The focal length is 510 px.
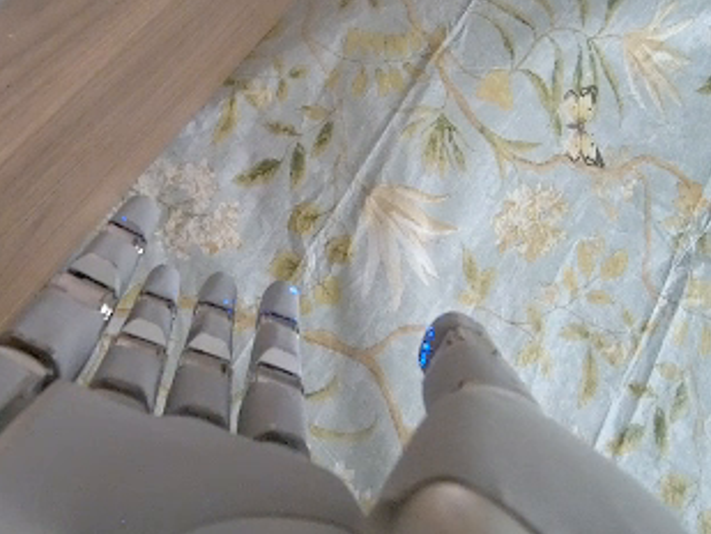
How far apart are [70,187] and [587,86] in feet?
1.753

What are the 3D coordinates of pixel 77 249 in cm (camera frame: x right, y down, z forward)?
(-24.3, -1.5, 40.8)

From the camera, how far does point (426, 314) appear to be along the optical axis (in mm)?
492

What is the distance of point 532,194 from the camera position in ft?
1.876

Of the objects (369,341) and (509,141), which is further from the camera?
(509,141)

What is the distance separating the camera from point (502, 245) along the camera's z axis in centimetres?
54.6

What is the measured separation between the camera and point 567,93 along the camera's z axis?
0.604 meters

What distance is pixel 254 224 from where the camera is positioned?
0.475 meters

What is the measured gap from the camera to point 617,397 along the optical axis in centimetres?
55.6

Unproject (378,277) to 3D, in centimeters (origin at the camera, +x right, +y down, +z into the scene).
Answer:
(1.7, 1.0, 48.5)

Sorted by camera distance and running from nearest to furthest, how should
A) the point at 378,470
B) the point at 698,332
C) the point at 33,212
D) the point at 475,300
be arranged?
the point at 33,212 → the point at 378,470 → the point at 475,300 → the point at 698,332

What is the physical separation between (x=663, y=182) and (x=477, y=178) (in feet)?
0.734

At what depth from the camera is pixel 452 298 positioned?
1.670ft

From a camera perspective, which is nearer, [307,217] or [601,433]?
[307,217]

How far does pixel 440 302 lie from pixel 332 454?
0.164 meters

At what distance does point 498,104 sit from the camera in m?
0.568

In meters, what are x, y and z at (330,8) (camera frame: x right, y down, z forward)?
(-0.032, -0.251, 0.561)

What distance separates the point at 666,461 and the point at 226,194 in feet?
1.581

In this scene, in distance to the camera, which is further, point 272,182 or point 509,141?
point 509,141

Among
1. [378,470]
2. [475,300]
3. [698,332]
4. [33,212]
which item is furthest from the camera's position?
[698,332]

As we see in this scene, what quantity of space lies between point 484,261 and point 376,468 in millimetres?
212

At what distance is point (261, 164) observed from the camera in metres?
0.494

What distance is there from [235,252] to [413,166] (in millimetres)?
187
